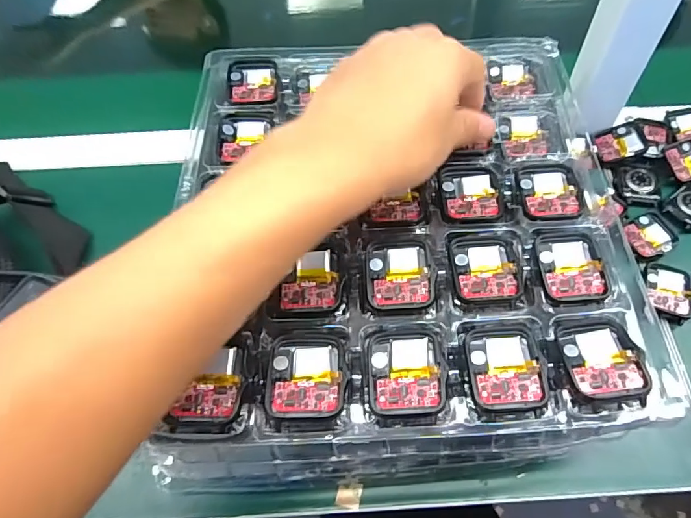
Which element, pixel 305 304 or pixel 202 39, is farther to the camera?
pixel 202 39

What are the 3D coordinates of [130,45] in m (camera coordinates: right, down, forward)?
(-0.576, -0.577, 1.299)

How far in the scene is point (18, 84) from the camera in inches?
47.58

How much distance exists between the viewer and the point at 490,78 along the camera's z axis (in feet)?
1.112

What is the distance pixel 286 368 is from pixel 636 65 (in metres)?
0.361

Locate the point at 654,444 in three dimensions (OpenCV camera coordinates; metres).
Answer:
(0.204, 0.123, 0.284)

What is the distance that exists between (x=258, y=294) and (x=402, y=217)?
11.0 centimetres

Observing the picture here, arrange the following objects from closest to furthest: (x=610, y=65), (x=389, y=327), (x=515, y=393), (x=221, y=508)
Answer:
(x=515, y=393) < (x=389, y=327) < (x=221, y=508) < (x=610, y=65)

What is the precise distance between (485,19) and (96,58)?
1.046m

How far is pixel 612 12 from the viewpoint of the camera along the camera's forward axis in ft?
1.065

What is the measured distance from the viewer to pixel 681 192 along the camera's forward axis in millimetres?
368

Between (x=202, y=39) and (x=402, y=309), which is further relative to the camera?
(x=202, y=39)

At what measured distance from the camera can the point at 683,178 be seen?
37.3cm

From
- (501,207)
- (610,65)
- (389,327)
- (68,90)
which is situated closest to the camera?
(389,327)

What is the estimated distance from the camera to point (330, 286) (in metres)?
0.253

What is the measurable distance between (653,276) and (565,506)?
28.38 inches

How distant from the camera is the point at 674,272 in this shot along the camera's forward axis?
0.333 metres

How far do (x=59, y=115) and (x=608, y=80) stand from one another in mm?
1391

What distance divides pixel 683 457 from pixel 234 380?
28.7 centimetres

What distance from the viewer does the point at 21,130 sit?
4.123 ft

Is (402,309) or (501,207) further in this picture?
(501,207)

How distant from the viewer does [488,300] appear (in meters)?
0.239

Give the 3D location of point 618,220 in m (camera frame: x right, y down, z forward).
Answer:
(0.227, -0.032, 0.359)
